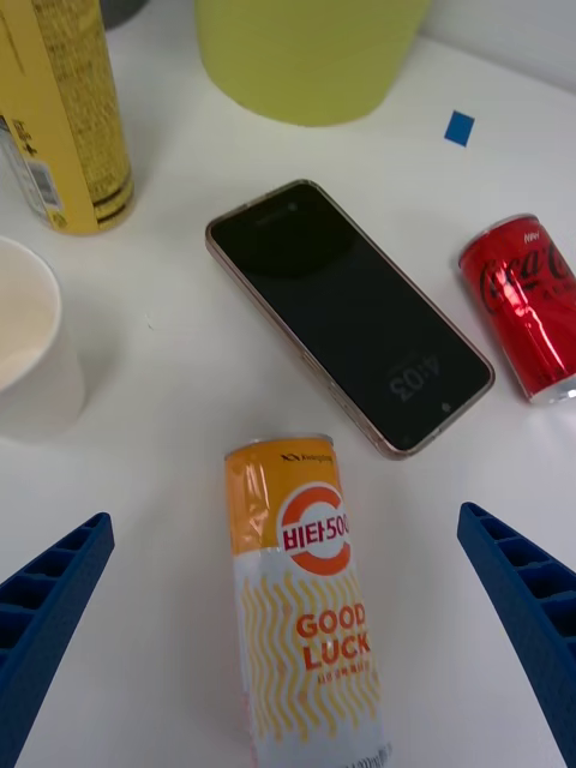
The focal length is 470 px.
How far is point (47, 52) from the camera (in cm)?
18.6
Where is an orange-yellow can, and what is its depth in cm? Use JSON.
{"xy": [303, 589], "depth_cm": 17.6}
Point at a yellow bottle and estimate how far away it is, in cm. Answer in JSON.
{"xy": [72, 115], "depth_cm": 21.4}
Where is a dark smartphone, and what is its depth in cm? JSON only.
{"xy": [346, 315], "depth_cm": 24.4}
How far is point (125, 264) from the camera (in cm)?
28.2
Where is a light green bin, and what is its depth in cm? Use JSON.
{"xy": [305, 54], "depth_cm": 30.3}
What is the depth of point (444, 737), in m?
0.211
